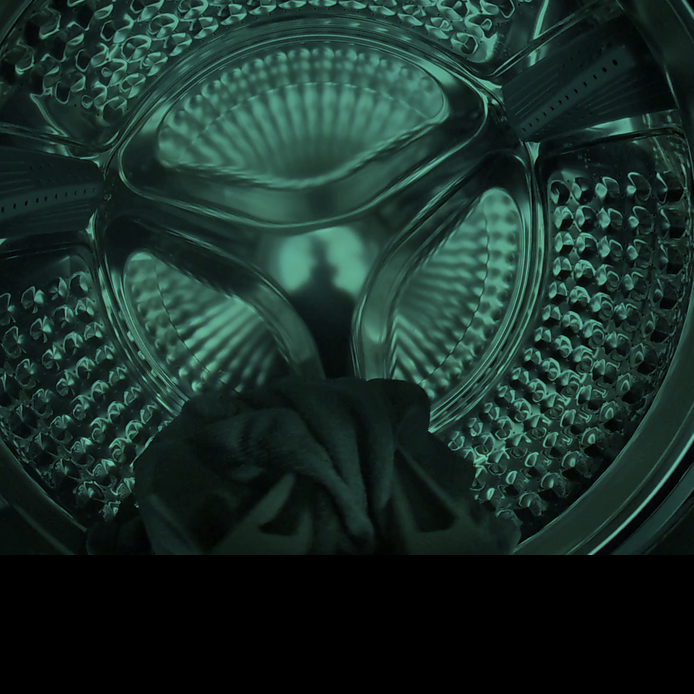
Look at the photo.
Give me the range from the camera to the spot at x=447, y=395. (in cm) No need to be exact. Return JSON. {"answer_cm": 26}
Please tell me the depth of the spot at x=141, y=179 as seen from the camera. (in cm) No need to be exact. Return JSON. {"answer_cm": 19}
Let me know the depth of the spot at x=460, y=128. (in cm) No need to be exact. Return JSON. {"answer_cm": 20}
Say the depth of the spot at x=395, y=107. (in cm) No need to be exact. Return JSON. {"answer_cm": 21}
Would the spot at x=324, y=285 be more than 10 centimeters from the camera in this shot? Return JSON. {"answer": true}
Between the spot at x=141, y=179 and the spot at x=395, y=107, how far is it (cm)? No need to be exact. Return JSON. {"answer_cm": 25}
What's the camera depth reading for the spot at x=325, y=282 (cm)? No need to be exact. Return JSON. {"answer_cm": 22}
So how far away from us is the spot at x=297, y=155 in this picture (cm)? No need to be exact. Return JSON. {"answer_cm": 20}
